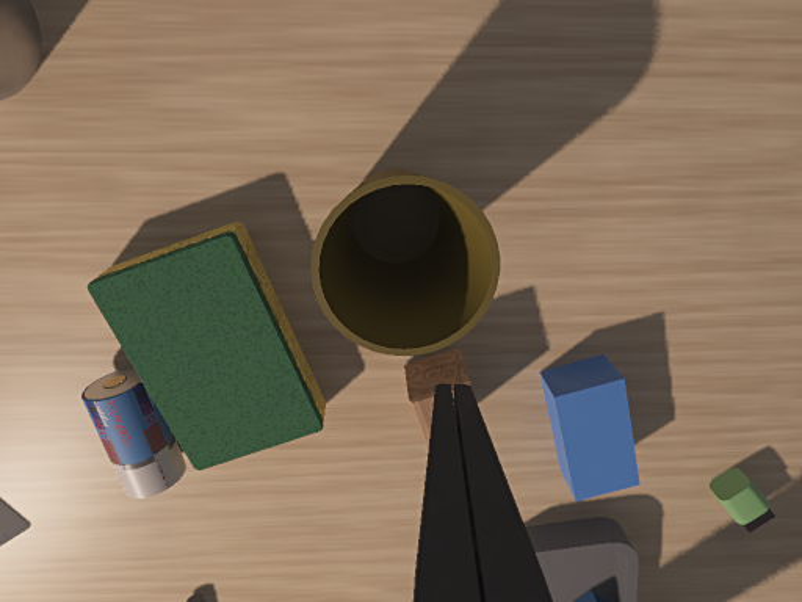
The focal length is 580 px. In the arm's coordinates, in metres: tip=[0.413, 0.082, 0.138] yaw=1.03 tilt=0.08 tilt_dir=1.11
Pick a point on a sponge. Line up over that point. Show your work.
Sponge: at (212, 345)
Where the gripper would land: (403, 212)
Error right in the picture ~ -0.094 m
Error up in the picture ~ -0.061 m
Picture right, in the arm's axes = (cos(yaw), sin(yaw)) = (cos(1.03), sin(1.03)) = (0.515, 0.857)
Picture up, in the arm's axes = (-sin(yaw), cos(yaw)) = (-0.857, 0.515)
Move = error right * picture right + error up * picture up = -0.094 * (0.515, 0.857) + (-0.061) * (-0.857, 0.515) = (0.004, -0.112) m
New position = tip + move = (0.413, 0.082) + (0.004, -0.112) = (0.417, -0.030) m
Distance to move = sqrt(0.004**2 + (-0.112)**2) = 0.112 m
Lined up before moving (within 0.02 m)? 0.112 >= 0.02, so no
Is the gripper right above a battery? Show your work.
Battery: at (133, 435)
Where the gripper would land: (403, 212)
Error right in the picture ~ -0.136 m
Error up in the picture ~ -0.107 m
Picture right, in the arm's axes = (cos(yaw), sin(yaw)) = (cos(1.03), sin(1.03)) = (0.515, 0.857)
Picture up, in the arm's axes = (-sin(yaw), cos(yaw)) = (-0.857, 0.515)
Move = error right * picture right + error up * picture up = -0.136 * (0.515, 0.857) + (-0.107) * (-0.857, 0.515) = (0.022, -0.172) m
New position = tip + move = (0.413, 0.082) + (0.022, -0.172) = (0.435, -0.090) m
Distance to move = sqrt(0.022**2 + (-0.172)**2) = 0.173 m
Lined up (within 0.02 m)? 0.173 >= 0.02, so no
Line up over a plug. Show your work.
Plug: at (741, 499)
Where the gripper would land: (403, 212)
Error right in the picture ~ 0.204 m
Error up in the picture ~ -0.170 m
Picture right, in the arm's axes = (cos(yaw), sin(yaw)) = (cos(1.03), sin(1.03)) = (0.515, 0.857)
Picture up, in the arm's axes = (-sin(yaw), cos(yaw)) = (-0.857, 0.515)
Move = error right * picture right + error up * picture up = 0.204 * (0.515, 0.857) + (-0.170) * (-0.857, 0.515) = (0.251, 0.087) m
New position = tip + move = (0.413, 0.082) + (0.251, 0.087) = (0.664, 0.169) m
Distance to move = sqrt(0.251**2 + 0.087**2) = 0.266 m
Lined up before moving (within 0.02 m)? 0.266 >= 0.02, so no
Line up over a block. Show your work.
Block: at (426, 380)
Where the gripper would land: (403, 212)
Error right in the picture ~ 0.012 m
Error up in the picture ~ -0.082 m
Picture right, in the arm's axes = (cos(yaw), sin(yaw)) = (cos(1.03), sin(1.03)) = (0.515, 0.857)
Picture up, in the arm's axes = (-sin(yaw), cos(yaw)) = (-0.857, 0.515)
Move = error right * picture right + error up * picture up = 0.012 * (0.515, 0.857) + (-0.082) * (-0.857, 0.515) = (0.076, -0.032) m
New position = tip + move = (0.413, 0.082) + (0.076, -0.032) = (0.489, 0.050) m
Distance to move = sqrt(0.076**2 + (-0.032)**2) = 0.082 m
Lined up before moving (within 0.02 m)? 0.082 >= 0.02, so no
